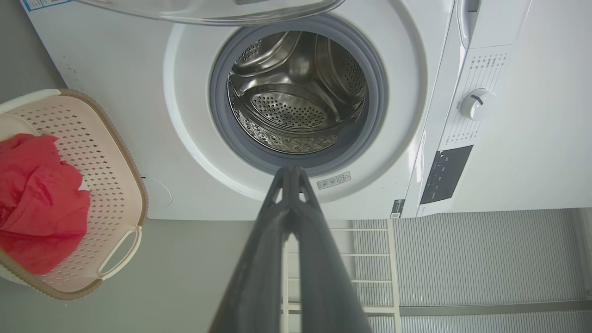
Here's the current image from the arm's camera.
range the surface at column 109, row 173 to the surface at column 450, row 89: 68.5 cm
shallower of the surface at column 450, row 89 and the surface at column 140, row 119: the surface at column 450, row 89
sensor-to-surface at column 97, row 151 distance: 44.0 cm
